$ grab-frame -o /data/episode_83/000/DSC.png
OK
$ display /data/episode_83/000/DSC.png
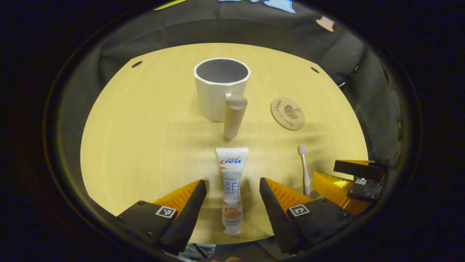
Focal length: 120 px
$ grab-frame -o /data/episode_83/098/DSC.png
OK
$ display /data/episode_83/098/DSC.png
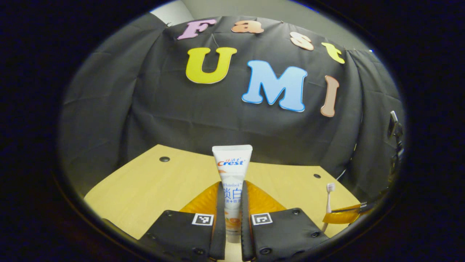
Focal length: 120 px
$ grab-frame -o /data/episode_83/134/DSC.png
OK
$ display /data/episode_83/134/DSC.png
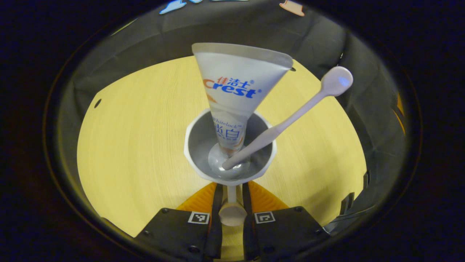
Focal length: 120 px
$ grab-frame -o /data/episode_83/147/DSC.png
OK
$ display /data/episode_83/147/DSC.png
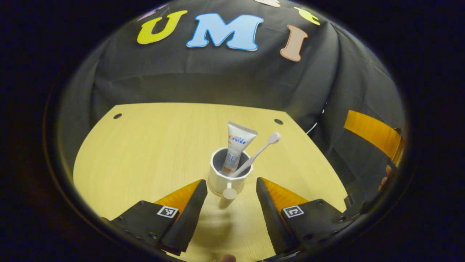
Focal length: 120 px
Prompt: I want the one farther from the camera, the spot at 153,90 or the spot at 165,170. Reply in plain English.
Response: Between the spot at 165,170 and the spot at 153,90, the one that lies farther from the camera is the spot at 153,90.

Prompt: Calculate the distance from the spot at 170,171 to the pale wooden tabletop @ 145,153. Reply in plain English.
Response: A string stretched from the spot at 170,171 to the pale wooden tabletop @ 145,153 would measure 12.4 centimetres.

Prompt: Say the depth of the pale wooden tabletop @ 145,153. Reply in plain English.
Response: From where the picture was taken, the pale wooden tabletop @ 145,153 is about 30.6 centimetres away.

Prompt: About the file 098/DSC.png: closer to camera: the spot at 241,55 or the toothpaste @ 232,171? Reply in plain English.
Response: Looking at the spot at 241,55 and the toothpaste @ 232,171, what sits nearer the lens is the toothpaste @ 232,171.

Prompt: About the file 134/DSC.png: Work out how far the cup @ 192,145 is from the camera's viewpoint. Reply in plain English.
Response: The distance from the camera to the cup @ 192,145 is 11.6 centimetres.

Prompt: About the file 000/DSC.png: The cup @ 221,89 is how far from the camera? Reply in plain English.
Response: The camera is separated from the cup @ 221,89 by 16.4 centimetres.

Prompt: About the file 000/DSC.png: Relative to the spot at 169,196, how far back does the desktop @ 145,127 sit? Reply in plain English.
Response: Along the optical axis, the desktop @ 145,127 lies beyond the spot at 169,196 by 13.4 centimetres.

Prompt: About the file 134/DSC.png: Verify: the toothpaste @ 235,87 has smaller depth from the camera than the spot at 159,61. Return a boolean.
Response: True

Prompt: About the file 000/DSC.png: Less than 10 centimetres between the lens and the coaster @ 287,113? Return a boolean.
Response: False

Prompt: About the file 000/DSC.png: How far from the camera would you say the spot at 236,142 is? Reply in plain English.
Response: Measured from the camera, the spot at 236,142 is 24.9 centimetres away.

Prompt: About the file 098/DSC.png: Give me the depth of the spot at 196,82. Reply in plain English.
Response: The spot at 196,82 is at a depth of 62.4 centimetres.

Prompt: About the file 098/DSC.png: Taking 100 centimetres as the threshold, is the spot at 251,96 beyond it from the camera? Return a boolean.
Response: False

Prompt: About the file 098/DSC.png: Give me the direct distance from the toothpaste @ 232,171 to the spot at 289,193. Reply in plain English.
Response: The distance separating the toothpaste @ 232,171 and the spot at 289,193 is roughly 50.8 centimetres.

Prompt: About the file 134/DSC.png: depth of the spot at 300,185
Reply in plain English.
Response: Relative to the camera, the spot at 300,185 sits at a depth of 19.7 centimetres.

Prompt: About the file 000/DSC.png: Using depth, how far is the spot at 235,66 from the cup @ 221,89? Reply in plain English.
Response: In the real scene, the spot at 235,66 and the cup @ 221,89 are separated by 8.3 centimetres, point to point.

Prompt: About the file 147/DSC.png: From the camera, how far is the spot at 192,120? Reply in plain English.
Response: The spot at 192,120 sits 50.5 centimetres from the camera.

